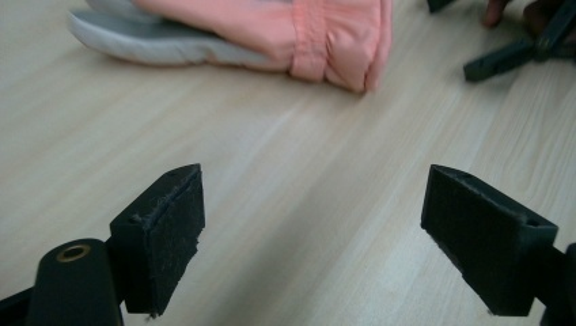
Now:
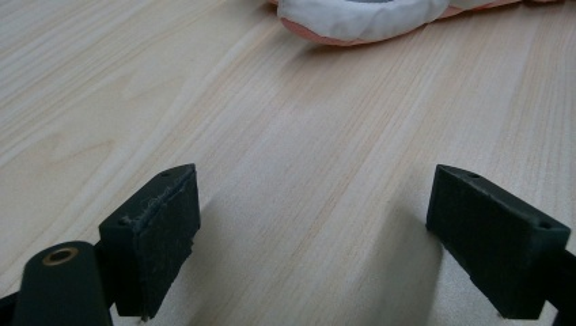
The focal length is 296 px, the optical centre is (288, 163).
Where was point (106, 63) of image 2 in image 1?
[172, 132]
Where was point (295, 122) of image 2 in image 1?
[309, 200]
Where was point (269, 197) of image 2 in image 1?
[289, 255]
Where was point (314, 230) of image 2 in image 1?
[316, 281]
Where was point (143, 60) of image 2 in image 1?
[200, 133]
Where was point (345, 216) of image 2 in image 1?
[337, 273]
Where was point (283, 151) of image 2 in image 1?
[299, 221]
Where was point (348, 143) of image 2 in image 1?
[343, 219]
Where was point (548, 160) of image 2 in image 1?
hidden
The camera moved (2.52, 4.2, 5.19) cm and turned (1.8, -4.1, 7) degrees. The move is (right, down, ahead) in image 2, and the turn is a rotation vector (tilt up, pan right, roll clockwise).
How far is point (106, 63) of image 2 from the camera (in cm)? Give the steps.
Same point in image 1: (172, 132)
Lens distortion: small
Corrected for the turn = (172, 132) rotated by (-1.8, 4.1, -7) degrees = (194, 155)
Shift in y = 155 - 63 = 92 px
Pixels from centre = 155 - 163 = -8 px
Depth = (focal length * move down - pixels from centre * move ahead) / shift = (296 * 4.2 - (-8) * 5.19) / 92 = (1243.2 - (-41.52)) / 92 = 1284.72 / 92 = 14.0 cm
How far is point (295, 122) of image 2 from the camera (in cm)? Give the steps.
Same point in image 1: (309, 200)
Lens distortion: small
Corrected for the turn = (309, 200) rotated by (-1.8, 4.1, -7) degrees = (336, 206)
Shift in y = 206 - 122 = 84 px
Pixels from centre = 206 - 163 = 43 px
Depth = (focal length * move down - pixels from centre * move ahead) / shift = (296 * 4.2 - 43 * 5.19) / 84 = (1243.2 - 223.17) / 84 = 1020.03 / 84 = 12.1 cm
